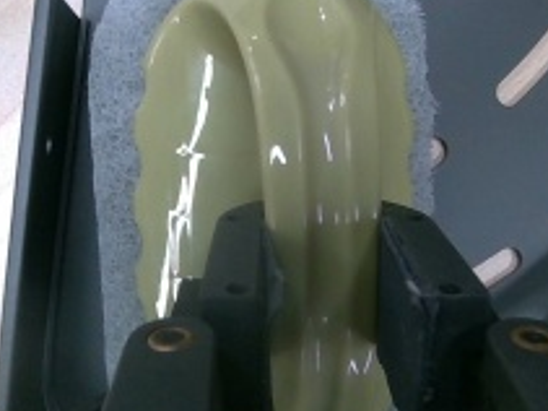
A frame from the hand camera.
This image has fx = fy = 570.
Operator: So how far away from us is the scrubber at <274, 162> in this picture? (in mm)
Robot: Around 95 mm.
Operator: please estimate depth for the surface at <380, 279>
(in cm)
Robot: The surface at <380, 279> sits about 10 cm away.
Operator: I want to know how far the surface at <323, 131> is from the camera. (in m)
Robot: I'd say 0.10 m.
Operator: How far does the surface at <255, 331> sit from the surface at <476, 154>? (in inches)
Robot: Just about 4 in.
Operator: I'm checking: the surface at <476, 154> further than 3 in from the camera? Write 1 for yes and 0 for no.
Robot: 1
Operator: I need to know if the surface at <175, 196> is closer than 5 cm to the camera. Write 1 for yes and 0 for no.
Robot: 0
